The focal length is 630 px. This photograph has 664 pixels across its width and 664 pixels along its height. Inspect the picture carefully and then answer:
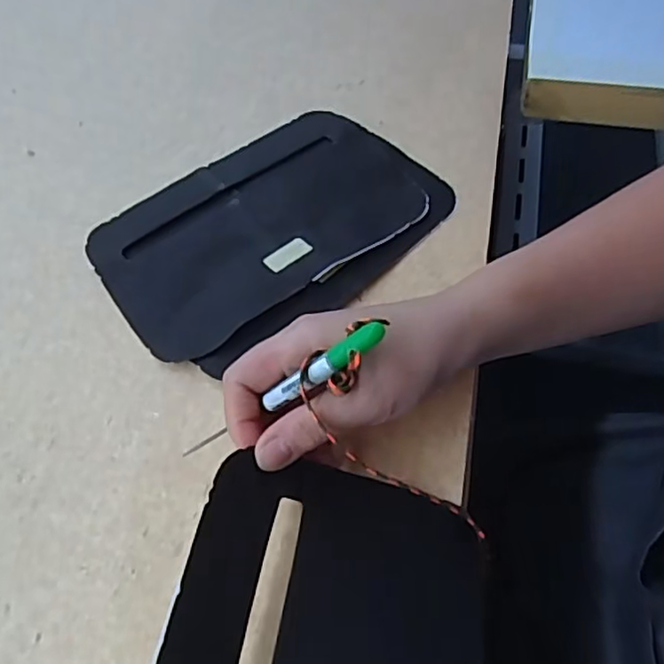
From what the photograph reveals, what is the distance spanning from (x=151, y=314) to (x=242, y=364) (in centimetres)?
10.8

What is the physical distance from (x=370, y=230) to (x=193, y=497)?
0.598ft

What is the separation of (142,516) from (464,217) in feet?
0.813

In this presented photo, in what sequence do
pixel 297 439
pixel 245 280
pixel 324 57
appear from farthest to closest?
pixel 324 57 > pixel 245 280 > pixel 297 439

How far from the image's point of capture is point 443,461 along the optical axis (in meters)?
0.310

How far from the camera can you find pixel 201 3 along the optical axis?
50.4cm

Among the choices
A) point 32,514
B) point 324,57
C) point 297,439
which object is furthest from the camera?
point 324,57

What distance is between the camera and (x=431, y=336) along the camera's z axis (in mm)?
282

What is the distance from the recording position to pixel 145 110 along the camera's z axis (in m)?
0.465

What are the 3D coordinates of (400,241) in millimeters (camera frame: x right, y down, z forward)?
(41, -54, 377)

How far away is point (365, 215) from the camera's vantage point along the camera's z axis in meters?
0.386

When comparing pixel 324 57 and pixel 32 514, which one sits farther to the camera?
pixel 324 57

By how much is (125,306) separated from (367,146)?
0.190m

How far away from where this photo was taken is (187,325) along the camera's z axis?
0.354m

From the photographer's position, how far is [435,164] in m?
0.410

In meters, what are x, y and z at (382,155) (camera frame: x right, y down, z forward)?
(0.033, -0.117, 0.417)

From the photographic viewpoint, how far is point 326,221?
382 mm

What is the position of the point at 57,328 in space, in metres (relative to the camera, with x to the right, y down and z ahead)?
(-0.162, -0.002, 0.371)

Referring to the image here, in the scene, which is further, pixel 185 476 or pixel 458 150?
pixel 458 150

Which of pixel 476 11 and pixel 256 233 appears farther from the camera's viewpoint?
pixel 476 11

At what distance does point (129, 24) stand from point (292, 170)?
0.214m

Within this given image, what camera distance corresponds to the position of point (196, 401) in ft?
1.112

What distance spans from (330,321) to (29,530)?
0.183 meters
